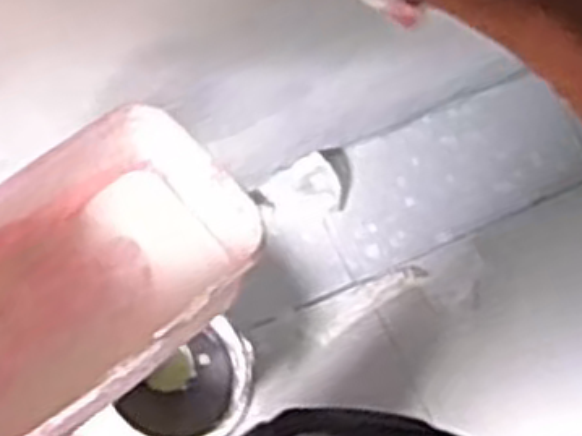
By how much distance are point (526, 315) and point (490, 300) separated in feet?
0.159

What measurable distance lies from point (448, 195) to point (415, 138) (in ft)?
0.311

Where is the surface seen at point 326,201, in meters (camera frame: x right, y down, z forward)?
(0.049, -0.023, 1.612)

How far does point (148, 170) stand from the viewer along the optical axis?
0.629m

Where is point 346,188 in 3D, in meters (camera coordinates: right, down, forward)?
(0.077, -0.042, 1.624)

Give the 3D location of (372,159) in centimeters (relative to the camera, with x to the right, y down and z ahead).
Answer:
(11.7, -8.6, 167.6)

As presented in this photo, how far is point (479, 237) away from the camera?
155.6 cm

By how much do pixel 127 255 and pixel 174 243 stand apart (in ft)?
0.088

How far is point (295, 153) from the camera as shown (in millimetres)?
1561

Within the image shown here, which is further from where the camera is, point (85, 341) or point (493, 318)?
point (493, 318)

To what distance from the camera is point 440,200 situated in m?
1.678

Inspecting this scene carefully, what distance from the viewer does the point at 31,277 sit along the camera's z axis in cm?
60.5

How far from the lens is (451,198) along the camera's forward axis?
1.675 meters

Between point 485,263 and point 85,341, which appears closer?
point 85,341

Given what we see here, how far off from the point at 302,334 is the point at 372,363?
0.102 meters

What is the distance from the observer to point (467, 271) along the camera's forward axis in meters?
1.556

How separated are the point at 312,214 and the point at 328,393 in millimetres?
246

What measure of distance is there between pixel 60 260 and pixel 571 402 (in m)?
1.058

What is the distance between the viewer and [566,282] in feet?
4.950

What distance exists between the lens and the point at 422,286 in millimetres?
1579

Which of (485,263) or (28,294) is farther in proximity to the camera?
(485,263)
